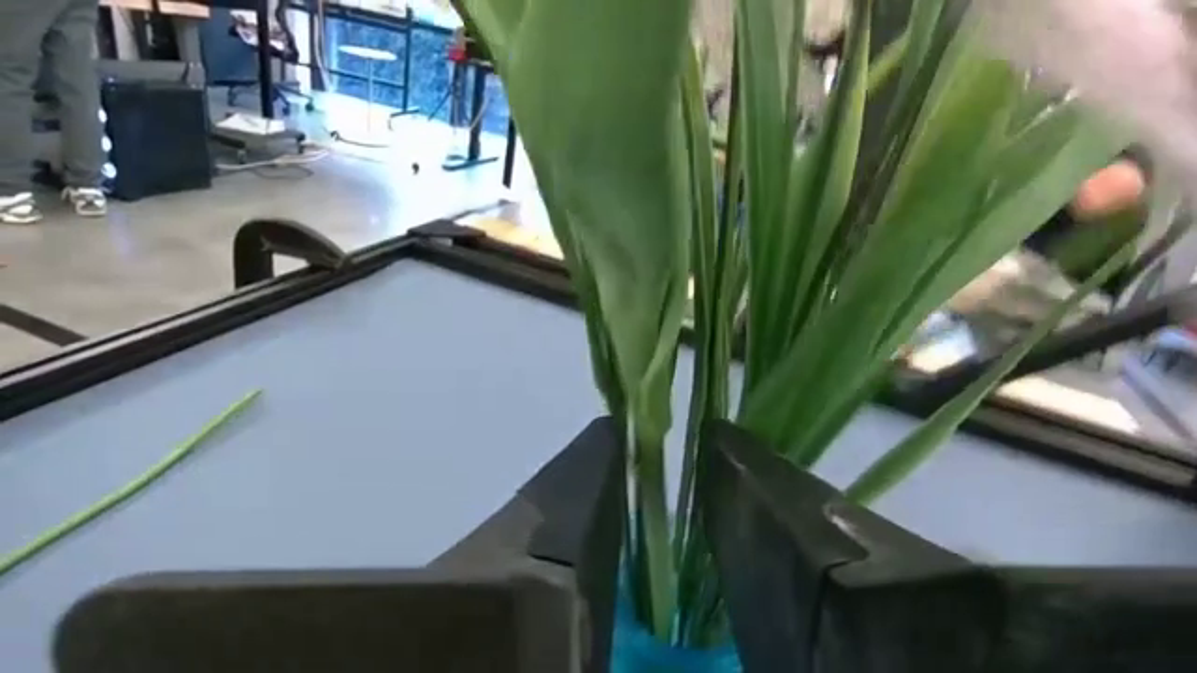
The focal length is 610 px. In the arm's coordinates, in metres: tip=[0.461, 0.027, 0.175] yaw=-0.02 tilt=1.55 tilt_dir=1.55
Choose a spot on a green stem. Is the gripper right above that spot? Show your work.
Green stem: pixel (131, 488)
Where the gripper would land: (660, 447)
Gap right in the picture ≈ -0.209 m
Gap up in the picture ≈ 0.145 m, after correcting for the viewing angle (in raw pixels, the point is below the landing spot)
Picture right, in the arm's axes = (cos(yaw), sin(yaw)) = (cos(-0.02), sin(-0.02)) = (1.000, -0.020)
Picture up, in the arm's axes = (-sin(yaw), cos(yaw)) = (0.020, 1.000)
Move = gap right × picture right + gap up × picture up = -0.209 × (1.000, -0.020) + 0.145 × (0.020, 1.000) = (-0.206, 0.149) m
Target = tip + move = (0.461, 0.027) + (-0.206, 0.149) = (0.255, 0.176) m
Distance to move = √((-0.206)² + 0.149²) = 0.254 m
Lined up (within 0.02 m)? 0.254 ≥ 0.02, so no
